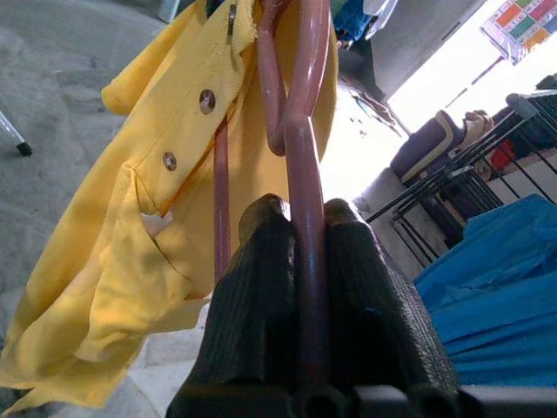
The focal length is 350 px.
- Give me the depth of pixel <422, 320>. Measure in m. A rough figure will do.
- 0.06 metres.
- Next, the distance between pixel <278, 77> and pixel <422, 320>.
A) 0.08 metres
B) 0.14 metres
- A) 0.08 metres
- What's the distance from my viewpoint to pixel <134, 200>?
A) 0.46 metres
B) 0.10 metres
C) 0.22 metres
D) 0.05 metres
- C) 0.22 metres
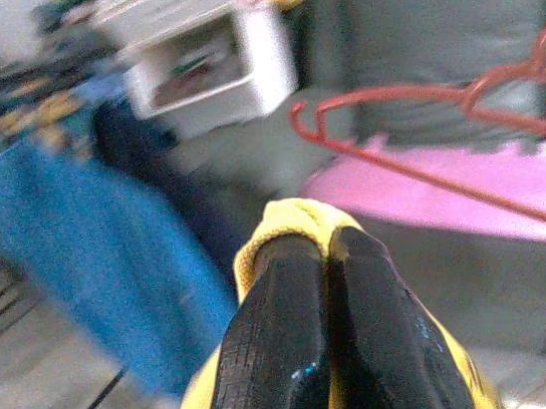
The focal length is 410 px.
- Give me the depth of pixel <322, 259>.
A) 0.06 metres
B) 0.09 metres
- B) 0.09 metres
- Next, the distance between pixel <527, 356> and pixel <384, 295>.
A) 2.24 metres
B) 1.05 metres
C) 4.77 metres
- B) 1.05 metres
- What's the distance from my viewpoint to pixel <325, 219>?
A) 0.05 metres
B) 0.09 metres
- B) 0.09 metres
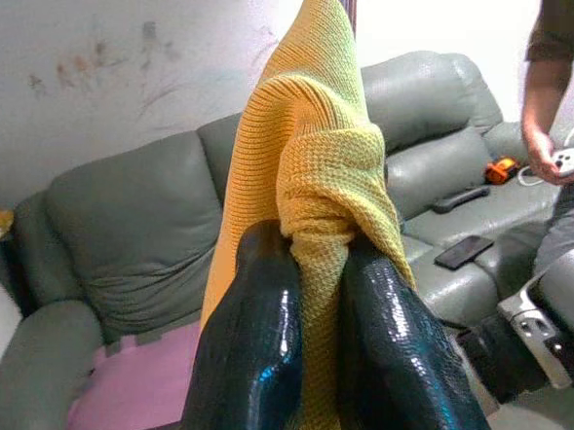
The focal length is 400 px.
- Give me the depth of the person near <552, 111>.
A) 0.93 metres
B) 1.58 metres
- A) 0.93 metres
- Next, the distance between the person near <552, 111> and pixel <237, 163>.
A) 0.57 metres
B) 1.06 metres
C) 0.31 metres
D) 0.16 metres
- B) 1.06 metres
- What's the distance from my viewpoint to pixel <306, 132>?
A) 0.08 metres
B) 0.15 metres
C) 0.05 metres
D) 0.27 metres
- A) 0.08 metres
